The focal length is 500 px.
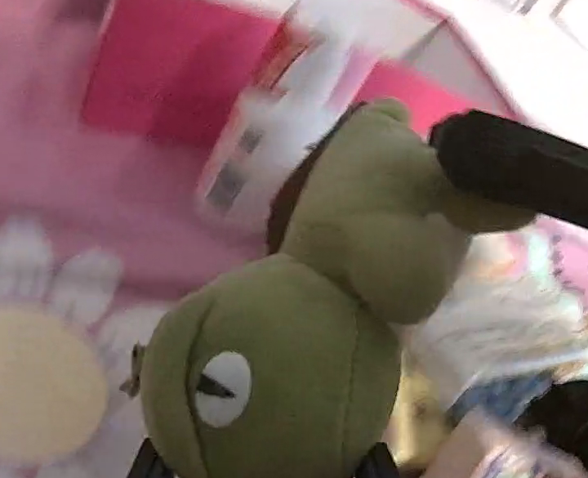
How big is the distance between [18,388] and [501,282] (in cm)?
24.6

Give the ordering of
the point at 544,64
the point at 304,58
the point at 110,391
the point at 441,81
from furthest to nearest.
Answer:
the point at 544,64 → the point at 441,81 → the point at 304,58 → the point at 110,391

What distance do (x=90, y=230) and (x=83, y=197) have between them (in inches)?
0.87

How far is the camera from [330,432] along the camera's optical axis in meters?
0.09

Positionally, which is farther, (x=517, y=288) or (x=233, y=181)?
(x=517, y=288)

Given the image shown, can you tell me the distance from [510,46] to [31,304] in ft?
1.73

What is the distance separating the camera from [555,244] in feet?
1.46

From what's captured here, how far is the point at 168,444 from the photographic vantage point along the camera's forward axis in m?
0.09

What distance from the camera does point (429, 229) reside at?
0.345 ft

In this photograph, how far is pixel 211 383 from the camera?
3.49 inches

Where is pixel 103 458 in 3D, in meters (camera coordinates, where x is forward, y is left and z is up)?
(0.143, 0.062, -0.070)

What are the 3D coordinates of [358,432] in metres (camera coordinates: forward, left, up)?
(0.097, -0.014, -0.039)

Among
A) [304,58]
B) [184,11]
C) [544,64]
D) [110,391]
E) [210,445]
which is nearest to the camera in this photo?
[210,445]

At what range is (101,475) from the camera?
0.456 ft

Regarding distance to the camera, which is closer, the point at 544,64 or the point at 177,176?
the point at 177,176

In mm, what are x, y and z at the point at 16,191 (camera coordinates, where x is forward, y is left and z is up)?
(196, 120, 25)

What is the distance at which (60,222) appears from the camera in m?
0.20

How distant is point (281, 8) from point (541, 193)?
13.96 inches

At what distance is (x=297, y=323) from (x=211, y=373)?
0.74 inches

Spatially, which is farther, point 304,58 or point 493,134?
point 304,58

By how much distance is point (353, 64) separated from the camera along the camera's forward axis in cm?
20.4

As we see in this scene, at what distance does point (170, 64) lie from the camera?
232 mm

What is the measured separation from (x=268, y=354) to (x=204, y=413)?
16 mm
